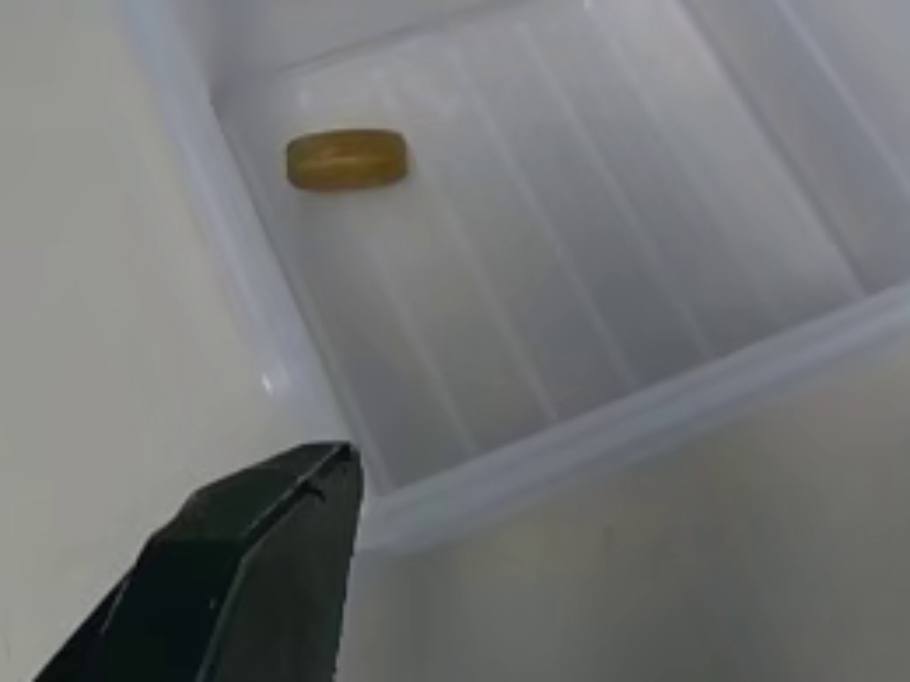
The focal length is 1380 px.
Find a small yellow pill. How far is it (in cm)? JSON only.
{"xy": [355, 159], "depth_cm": 21.6}
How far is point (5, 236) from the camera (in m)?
0.22
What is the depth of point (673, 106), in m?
0.23
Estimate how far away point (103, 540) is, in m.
0.20
